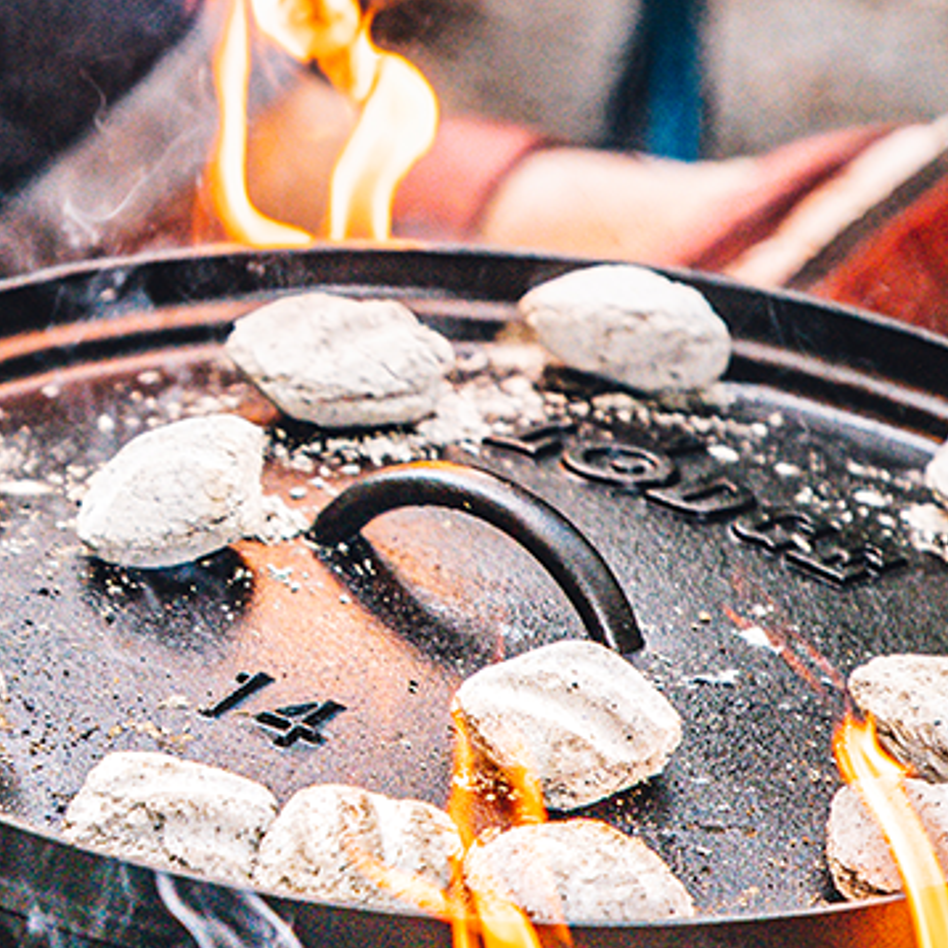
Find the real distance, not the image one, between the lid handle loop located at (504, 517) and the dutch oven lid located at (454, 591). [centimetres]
approx. 5.8cm
